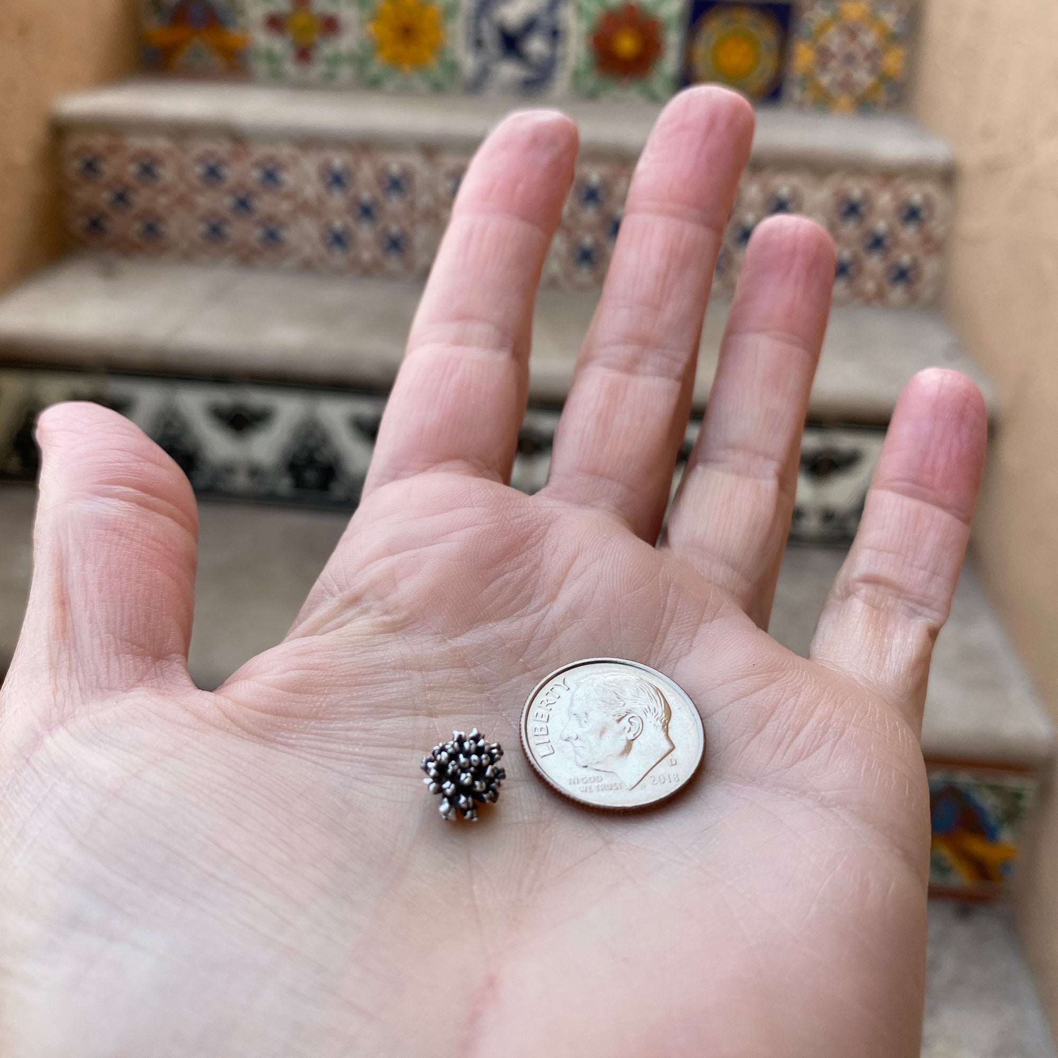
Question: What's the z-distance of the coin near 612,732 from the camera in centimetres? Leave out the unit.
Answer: 14.1

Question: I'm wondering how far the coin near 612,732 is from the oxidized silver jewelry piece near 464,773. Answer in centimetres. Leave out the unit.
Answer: 1.7

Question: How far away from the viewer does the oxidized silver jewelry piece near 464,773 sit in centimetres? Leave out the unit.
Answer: 13.2

